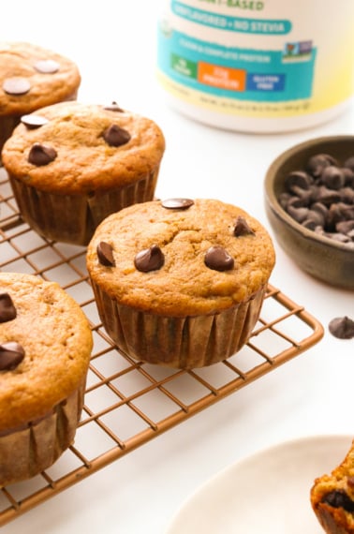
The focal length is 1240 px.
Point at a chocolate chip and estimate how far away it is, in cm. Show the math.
Location: (177, 203)
Endpoints: (161, 204), (193, 203)
Size in the image = sqrt((193 - 161)**2 + (204 - 203)**2) = 32 px
Real size ~ 1.3 cm
Distance from the camera = focal length * real size / size in the image = 1240 * 1.3 / 32 = 50.4 cm
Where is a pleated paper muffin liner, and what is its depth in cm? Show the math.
Location: (178, 332)
Endpoints: (105, 328), (249, 333)
Size in the image = sqrt((249 - 105)**2 + (333 - 328)**2) = 144 px
Real size ~ 5.5 cm
Distance from the camera = focal length * real size / size in the image = 1240 * 5.5 / 144 = 47.4 cm
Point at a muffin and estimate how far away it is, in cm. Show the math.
Location: (179, 279)
Endpoints: (93, 287), (271, 272)
Size in the image = sqrt((271 - 93)**2 + (287 - 272)**2) = 179 px
Real size ~ 6.8 cm
Distance from the camera = focal length * real size / size in the image = 1240 * 6.8 / 179 = 47.1 cm
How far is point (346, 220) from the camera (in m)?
0.544
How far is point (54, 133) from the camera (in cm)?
53.4
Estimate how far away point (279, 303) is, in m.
0.517
